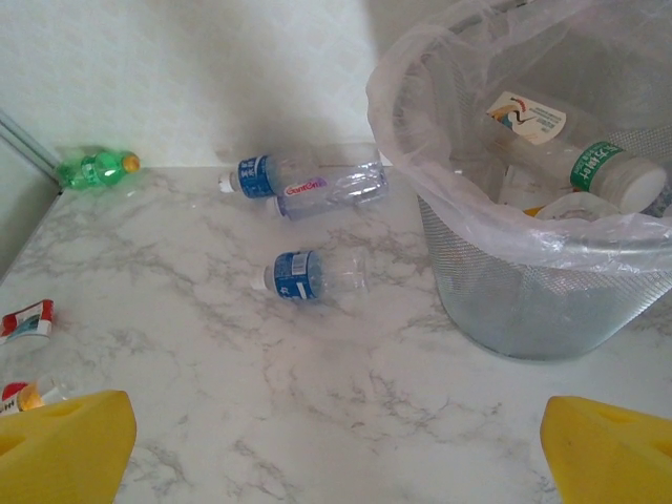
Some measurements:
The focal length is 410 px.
Q1. Robot, how far are your fingertips from the blue-labelled bottle? Use millimetres. A rough figure will do. Number only.
A1. 433

